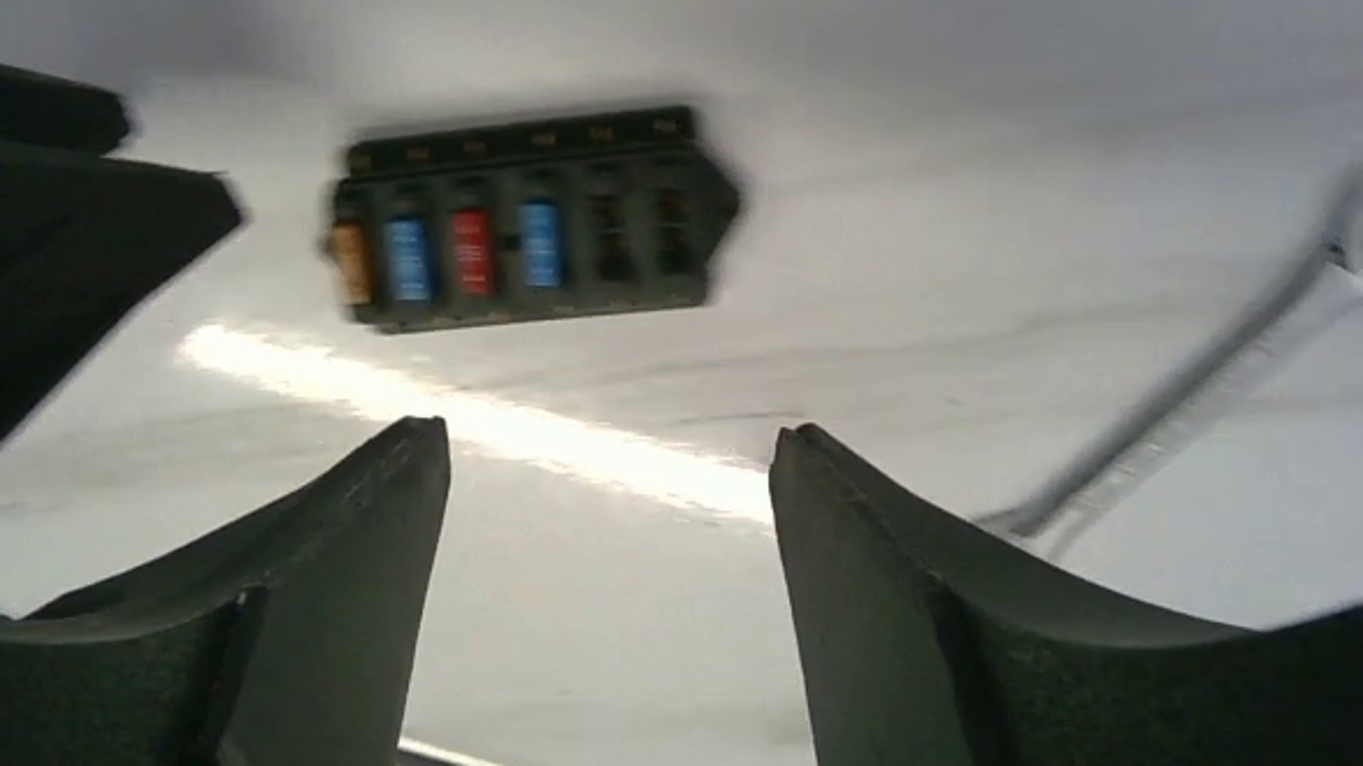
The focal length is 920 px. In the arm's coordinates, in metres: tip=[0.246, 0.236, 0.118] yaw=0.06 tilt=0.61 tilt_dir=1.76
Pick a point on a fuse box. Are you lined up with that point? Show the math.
Fuse box: pixel (590, 214)
Where the gripper would land, going straight down: (638, 305)
Error right in the picture ≈ -0.011 m
Error up in the picture ≈ 0.024 m
Picture right, in the arm's axes = (cos(yaw), sin(yaw)) = (cos(0.06), sin(0.06)) = (0.998, 0.060)
Picture up, in the arm's axes = (-sin(yaw), cos(yaw)) = (-0.060, 0.998)
Move = error right * picture right + error up * picture up = -0.011 * (0.998, 0.060) + 0.024 * (-0.060, 0.998) = (-0.012, 0.023) m
Target = tip + move = (0.246, 0.236) + (-0.012, 0.023) = (0.234, 0.259) m
Distance to move = sqrt((-0.012)^2 + 0.023^2) = 0.026 m
Lined up (within 0.02 m)? 0.026 >= 0.02, so no
